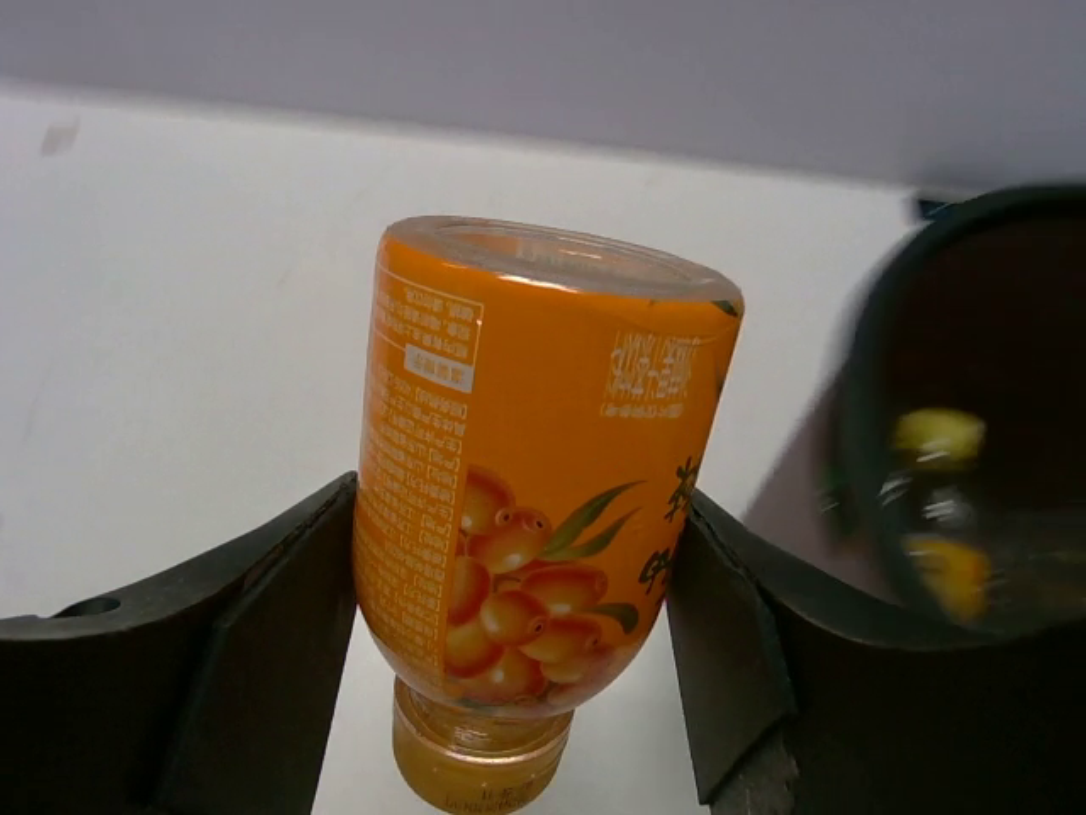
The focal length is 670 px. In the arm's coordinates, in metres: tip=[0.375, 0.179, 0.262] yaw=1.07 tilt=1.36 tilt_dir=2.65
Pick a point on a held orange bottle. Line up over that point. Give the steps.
Held orange bottle: at (526, 493)
Spot straight below the gripper: (515, 491)
Error right in the picture: about 0.005 m
Error up in the picture: about -0.019 m
Picture right, in the arm's axes = (cos(yaw), sin(yaw)) = (cos(1.07), sin(1.07)) = (0.480, 0.877)
Picture up, in the arm's axes = (-sin(yaw), cos(yaw)) = (-0.877, 0.480)
Move = error right * picture right + error up * picture up = 0.005 * (0.480, 0.877) + (-0.019) * (-0.877, 0.480) = (0.019, -0.005) m
Target = tip + move = (0.375, 0.179) + (0.019, -0.005) = (0.394, 0.174) m
Distance to move = sqrt(0.019^2 + (-0.005)^2) = 0.01965 m
Lined up to begin with (within 0.02 m)? 0.01965 < 0.02, so yes
